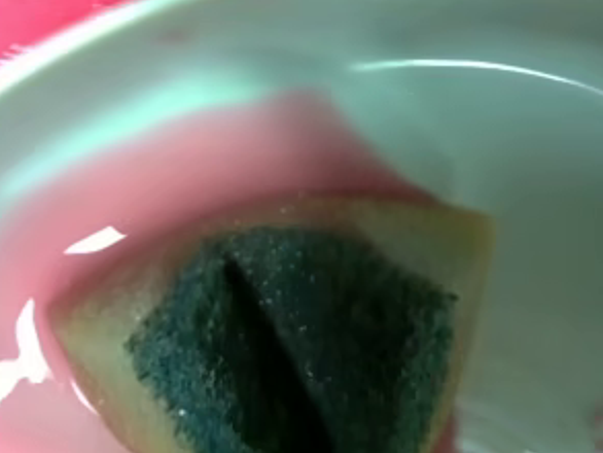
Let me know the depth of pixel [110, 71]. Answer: 8.1 cm
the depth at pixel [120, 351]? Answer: 8.9 cm
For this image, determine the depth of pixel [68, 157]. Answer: 8.4 cm
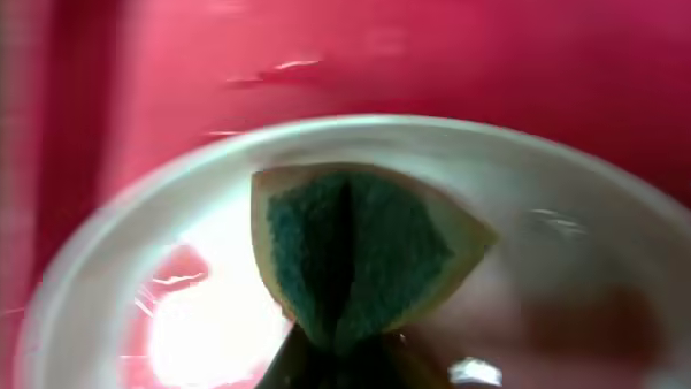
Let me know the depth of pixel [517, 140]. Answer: 9.4 cm
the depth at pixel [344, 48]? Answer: 8.5 cm
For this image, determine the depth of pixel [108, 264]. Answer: 9.9 cm
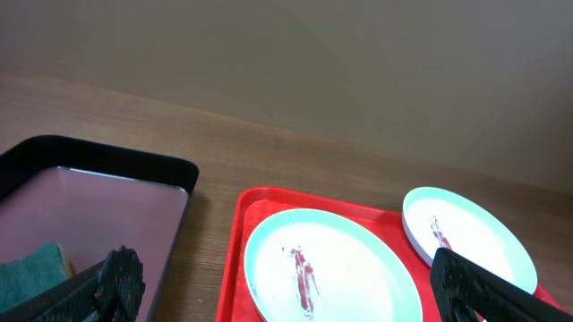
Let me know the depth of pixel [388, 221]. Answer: 42.4 cm
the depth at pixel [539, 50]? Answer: 56.4 cm
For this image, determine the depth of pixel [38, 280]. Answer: 20.3 cm
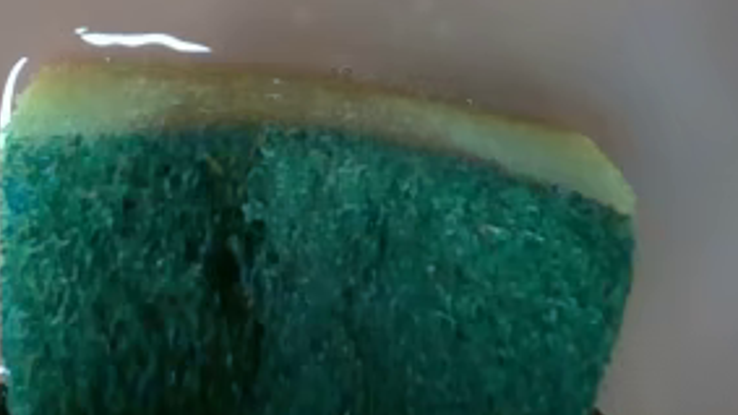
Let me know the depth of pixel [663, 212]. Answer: 10.6 cm
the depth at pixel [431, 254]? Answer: 7.0 cm
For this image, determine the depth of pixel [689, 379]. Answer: 11.3 cm
